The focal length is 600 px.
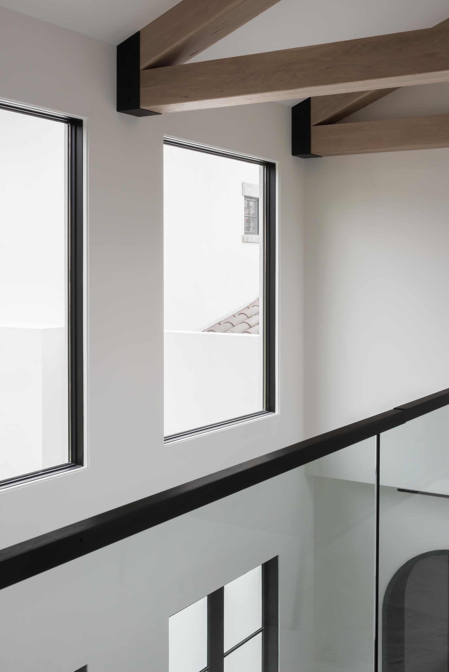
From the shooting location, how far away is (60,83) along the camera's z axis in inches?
123

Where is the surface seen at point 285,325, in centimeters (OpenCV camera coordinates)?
(51, -9, 493)

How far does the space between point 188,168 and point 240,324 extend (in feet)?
4.17

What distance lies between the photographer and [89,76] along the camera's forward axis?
10.7ft

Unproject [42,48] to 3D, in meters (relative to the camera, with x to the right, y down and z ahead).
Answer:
(-0.92, -1.46, 3.03)

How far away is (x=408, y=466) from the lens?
205 centimetres

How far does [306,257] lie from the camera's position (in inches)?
201

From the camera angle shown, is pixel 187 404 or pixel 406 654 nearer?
pixel 406 654

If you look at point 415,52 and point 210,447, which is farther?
point 210,447

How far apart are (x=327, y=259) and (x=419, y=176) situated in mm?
964

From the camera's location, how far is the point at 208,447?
4.20 m

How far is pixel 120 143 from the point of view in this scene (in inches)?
136

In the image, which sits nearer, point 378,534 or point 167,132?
point 378,534

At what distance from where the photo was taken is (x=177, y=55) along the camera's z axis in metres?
3.31

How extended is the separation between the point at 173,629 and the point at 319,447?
0.56m

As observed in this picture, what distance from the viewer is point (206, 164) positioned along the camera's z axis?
427 cm

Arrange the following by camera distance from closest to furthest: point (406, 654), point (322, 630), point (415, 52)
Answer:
point (322, 630), point (406, 654), point (415, 52)

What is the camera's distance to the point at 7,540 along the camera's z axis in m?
2.95

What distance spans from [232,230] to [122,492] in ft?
7.00

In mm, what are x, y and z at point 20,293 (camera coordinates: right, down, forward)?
(-1057, -219, 3104)

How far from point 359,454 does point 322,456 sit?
0.26 metres

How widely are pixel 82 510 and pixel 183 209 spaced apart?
6.72 ft

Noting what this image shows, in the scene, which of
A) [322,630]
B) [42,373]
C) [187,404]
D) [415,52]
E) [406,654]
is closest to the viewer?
[322,630]
